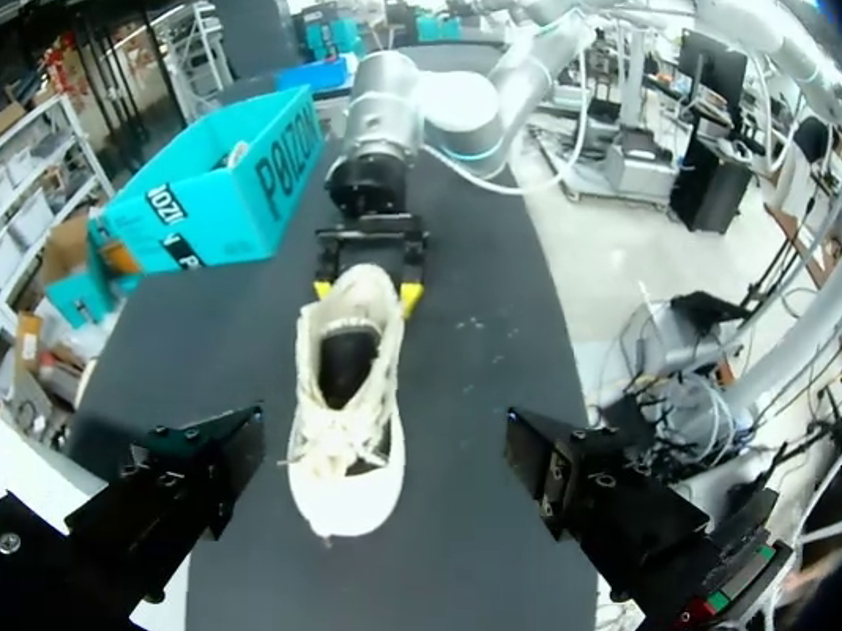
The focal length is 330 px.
Operator: How far does the shoe lie from the point of view of this shot? Roughly is fine.
Robot: 9 inches
Operator: need width of the shoe
Roughly is fine.
Robot: 3 inches
